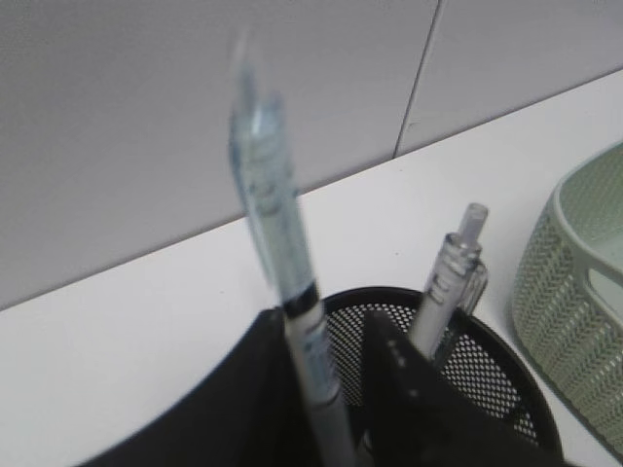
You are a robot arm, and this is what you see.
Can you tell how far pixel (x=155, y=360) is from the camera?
237 millimeters

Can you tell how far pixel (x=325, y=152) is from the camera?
310 millimeters

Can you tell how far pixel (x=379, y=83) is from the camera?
297 millimeters

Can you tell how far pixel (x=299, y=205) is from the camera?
318 millimeters

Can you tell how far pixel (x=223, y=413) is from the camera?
74 millimeters

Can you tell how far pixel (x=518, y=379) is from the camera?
141 millimeters

